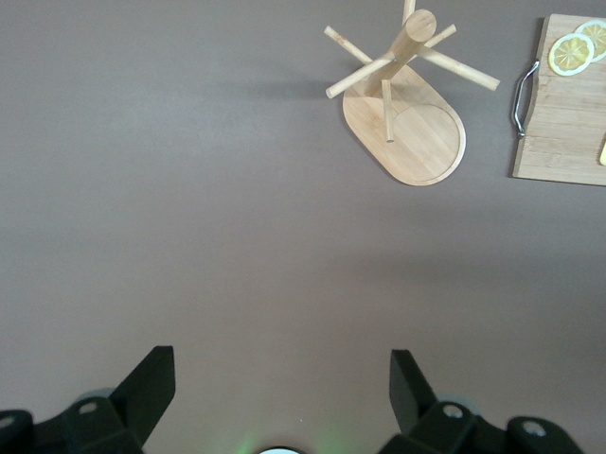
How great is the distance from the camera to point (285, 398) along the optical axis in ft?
2.265

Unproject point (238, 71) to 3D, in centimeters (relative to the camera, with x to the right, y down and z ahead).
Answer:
(-10.7, -25.1, 57.5)

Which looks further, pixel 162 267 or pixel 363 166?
pixel 162 267

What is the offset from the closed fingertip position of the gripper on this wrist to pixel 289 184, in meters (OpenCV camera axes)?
(-0.017, -0.138, 0.444)

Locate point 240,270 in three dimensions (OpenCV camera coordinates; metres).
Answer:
(-0.115, 0.068, 0.640)

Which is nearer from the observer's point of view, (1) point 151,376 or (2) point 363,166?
(1) point 151,376

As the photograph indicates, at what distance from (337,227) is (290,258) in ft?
0.320

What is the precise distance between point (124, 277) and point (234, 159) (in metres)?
0.291

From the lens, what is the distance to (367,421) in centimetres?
69.4

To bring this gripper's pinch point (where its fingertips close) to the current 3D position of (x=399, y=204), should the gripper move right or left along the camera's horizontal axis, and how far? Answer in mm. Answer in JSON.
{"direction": "right", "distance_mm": 165}

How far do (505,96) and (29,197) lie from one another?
802 mm

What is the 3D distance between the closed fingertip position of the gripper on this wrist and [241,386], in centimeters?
58.2

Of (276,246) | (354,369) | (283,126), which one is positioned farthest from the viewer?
(354,369)

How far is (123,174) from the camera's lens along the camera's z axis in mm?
612

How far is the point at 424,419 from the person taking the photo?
4.09 inches

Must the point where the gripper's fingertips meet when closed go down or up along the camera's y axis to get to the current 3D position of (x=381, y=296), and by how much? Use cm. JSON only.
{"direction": "down", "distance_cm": 5.3}

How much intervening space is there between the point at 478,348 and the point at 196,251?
0.531 meters

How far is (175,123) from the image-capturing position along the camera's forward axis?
23.34 inches

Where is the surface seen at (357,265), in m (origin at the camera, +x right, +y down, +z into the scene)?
(0.088, 0.059, 0.632)

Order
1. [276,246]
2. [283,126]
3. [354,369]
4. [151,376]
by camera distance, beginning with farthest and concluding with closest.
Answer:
1. [354,369]
2. [276,246]
3. [283,126]
4. [151,376]

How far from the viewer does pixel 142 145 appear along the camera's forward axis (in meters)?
0.601

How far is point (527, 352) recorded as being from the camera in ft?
2.147

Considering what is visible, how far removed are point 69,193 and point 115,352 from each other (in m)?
0.301

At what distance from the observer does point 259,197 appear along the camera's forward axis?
24.15 inches

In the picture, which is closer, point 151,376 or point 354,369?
point 151,376

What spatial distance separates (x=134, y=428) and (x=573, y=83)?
0.691 meters

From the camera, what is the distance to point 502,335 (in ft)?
2.131
